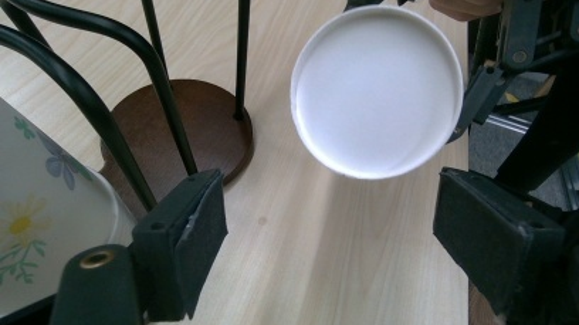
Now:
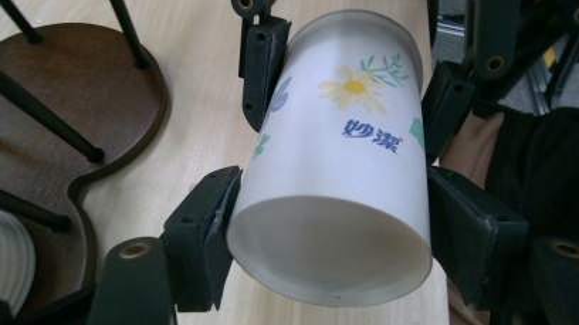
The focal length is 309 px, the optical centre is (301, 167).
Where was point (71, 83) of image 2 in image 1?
[186, 122]
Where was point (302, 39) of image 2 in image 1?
hidden
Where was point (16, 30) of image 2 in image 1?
[152, 78]
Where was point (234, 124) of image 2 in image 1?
[301, 174]
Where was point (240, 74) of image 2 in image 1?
moved
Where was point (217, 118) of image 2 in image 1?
[288, 167]
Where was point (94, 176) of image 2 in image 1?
hidden
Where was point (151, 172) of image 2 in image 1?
[231, 200]
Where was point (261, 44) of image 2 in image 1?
moved
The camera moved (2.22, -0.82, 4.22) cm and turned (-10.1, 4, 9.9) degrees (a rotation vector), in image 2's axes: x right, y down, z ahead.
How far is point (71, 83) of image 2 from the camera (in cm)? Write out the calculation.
Match in image 1: (186, 122)
Lens distortion: small
Corrected for the turn = (186, 122) rotated by (10.1, -4, -9.9) degrees = (145, 87)
Disparity in x = 145 − 71 = 74 px
Pixels from centre = 145 − 301 = -156 px
Depth = (focal length × move right − pixels from centre × move ahead) / disparity = (309 × 2.22 − (-156) × 4.22) / 74 = (685.98 − (-658.32)) / 74 = 1344.3 / 74 = 18.2 cm
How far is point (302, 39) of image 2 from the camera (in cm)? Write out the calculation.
Match in image 1: hidden, so can't triangulate
Depth by eye ≈ 10.5 cm
